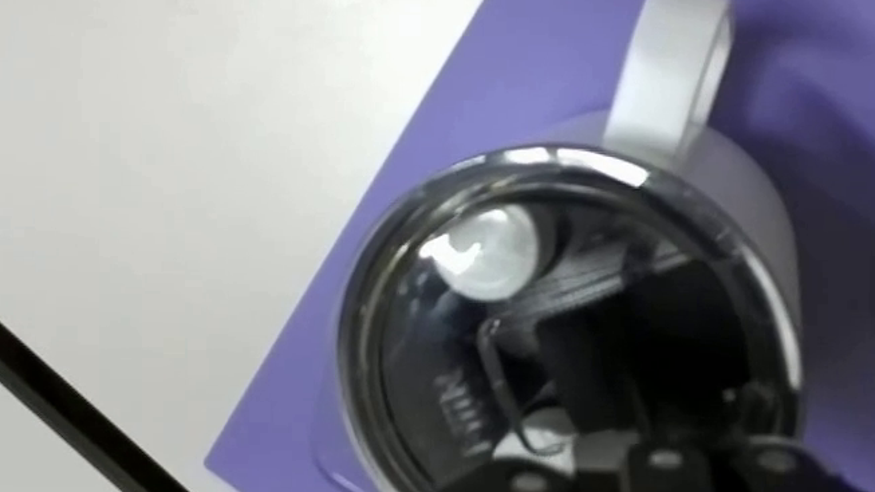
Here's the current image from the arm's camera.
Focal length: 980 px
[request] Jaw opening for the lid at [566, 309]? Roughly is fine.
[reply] 53 millimeters
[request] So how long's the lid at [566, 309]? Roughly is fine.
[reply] 80 millimeters
